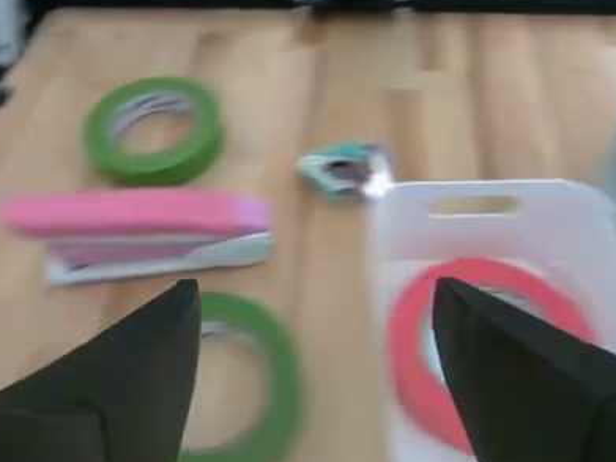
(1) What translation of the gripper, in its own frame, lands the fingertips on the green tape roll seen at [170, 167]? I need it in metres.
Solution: 0.09 metres to the left; 0.06 metres down; 0.30 metres forward
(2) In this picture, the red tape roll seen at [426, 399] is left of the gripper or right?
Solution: Right
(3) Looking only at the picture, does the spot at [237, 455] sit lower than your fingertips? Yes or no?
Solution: Yes
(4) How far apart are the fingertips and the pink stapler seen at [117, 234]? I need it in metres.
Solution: 0.25 metres
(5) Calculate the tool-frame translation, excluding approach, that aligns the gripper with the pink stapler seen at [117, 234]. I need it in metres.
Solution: 0.11 metres to the left; 0.07 metres down
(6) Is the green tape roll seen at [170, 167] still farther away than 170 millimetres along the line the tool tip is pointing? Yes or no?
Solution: Yes
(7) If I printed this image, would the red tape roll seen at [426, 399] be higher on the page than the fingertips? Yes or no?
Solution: No
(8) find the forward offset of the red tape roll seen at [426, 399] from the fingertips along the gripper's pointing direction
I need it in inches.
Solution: 5 inches
